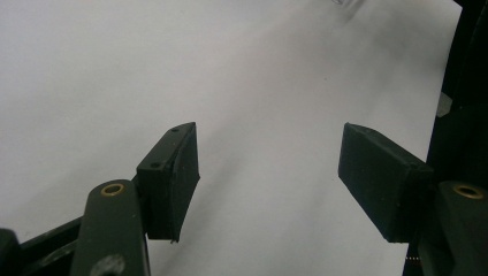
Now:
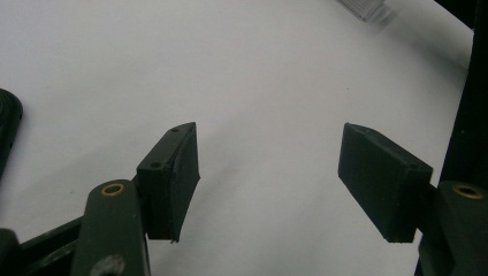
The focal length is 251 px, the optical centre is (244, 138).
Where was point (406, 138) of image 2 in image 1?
[390, 124]
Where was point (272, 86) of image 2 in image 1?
[243, 86]
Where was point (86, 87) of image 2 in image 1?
[37, 113]
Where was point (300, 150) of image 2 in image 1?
[278, 152]
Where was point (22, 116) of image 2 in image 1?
out of view
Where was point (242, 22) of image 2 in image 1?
[207, 19]
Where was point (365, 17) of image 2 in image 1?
[340, 0]
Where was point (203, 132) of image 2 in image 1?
hidden
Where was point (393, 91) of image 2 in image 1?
[373, 75]
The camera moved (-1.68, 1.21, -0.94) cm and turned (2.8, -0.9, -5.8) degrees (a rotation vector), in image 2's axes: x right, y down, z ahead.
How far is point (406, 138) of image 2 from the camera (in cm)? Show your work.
Match in image 1: (390, 124)
Lens distortion: small
Without the rotation = (390, 124) rotated by (-2.8, 0.9, 5.8) degrees = (395, 151)
Disparity in y = 151 - 138 = 13 px
Pixels from centre = 151 - 138 = 13 px
Depth = (focal length × move down - pixels from centre × move ahead) / disparity = (251 × 1.21 - 13 × (-0.94)) / 13 = (303.71 - (-12.22)) / 13 = 315.93 / 13 = 24.3 cm
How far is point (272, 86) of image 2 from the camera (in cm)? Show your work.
Match in image 1: (243, 86)
Lens distortion: small
Without the rotation = (243, 86) rotated by (-2.8, 0.9, 5.8) degrees = (252, 99)
Disparity in x = 252 - 272 = -20 px
Pixels from centre = 252 - 244 = 8 px
Depth = (focal length × move right - pixels from centre × move ahead) / disparity = (251 × (-1.68) - 8 × (-0.94)) / (-20) = (-421.68 - (-7.52)) / (-20) = -414.16 / (-20) = 20.7 cm
